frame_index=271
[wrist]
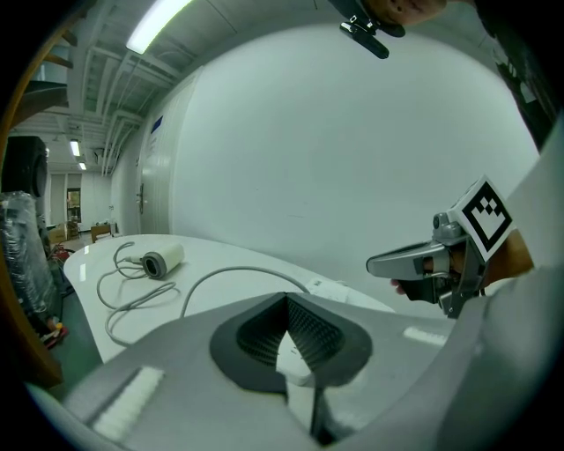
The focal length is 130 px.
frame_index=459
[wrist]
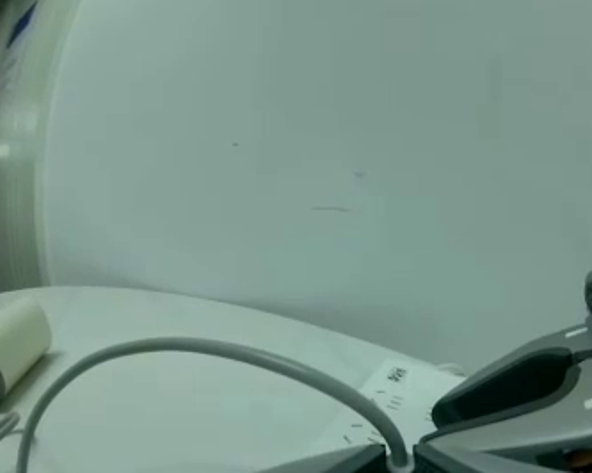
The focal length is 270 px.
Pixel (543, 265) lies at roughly 26.6 cm from the camera.
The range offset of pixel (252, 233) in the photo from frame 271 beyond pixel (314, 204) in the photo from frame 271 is 9.2 cm.
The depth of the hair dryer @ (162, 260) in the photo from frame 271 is 24.1 cm.
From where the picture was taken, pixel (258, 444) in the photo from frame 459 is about 15.9 cm away.
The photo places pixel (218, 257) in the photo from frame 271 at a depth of 42.8 cm.
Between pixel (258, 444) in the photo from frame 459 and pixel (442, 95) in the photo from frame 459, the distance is 43.1 cm.
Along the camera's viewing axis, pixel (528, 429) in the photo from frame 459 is 5.5 cm out.
